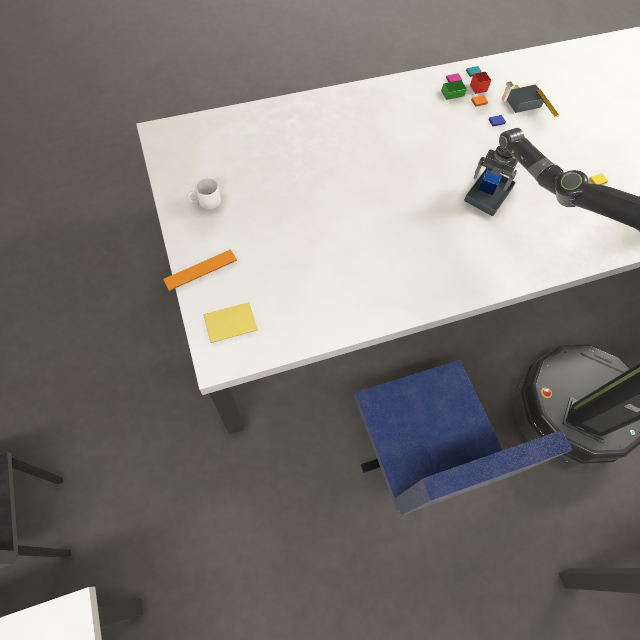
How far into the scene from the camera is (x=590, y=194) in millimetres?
1543

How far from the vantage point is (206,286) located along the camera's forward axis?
1.772 m

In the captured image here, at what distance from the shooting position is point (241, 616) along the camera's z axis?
199.5 cm

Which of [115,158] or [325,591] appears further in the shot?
[115,158]

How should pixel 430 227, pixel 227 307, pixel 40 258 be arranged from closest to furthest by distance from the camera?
pixel 227 307 → pixel 430 227 → pixel 40 258

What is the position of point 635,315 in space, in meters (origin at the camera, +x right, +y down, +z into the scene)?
(1.662, -0.024, 2.676)

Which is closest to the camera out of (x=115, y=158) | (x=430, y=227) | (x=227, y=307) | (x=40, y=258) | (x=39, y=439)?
(x=227, y=307)

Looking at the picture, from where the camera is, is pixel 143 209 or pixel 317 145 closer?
pixel 317 145

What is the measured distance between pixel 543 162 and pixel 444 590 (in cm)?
167.9

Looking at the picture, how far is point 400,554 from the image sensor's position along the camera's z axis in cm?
211.9

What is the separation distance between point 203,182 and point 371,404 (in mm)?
1037

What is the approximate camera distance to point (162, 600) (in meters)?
2.007

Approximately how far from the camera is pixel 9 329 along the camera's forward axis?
8.147 feet

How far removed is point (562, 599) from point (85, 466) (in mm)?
2078

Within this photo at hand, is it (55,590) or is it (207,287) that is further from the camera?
(55,590)

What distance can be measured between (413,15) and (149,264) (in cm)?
269.5

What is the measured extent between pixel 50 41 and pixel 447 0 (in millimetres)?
2838

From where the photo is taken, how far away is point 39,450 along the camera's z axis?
2238mm

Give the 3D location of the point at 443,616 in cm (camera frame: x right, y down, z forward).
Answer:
(49.2, 118.2, 202.6)

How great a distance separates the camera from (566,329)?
2.621m

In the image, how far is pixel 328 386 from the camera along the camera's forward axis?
2428mm

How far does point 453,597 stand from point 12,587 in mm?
1755

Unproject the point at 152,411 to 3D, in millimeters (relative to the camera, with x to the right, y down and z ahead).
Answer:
(-770, 421, 2337)
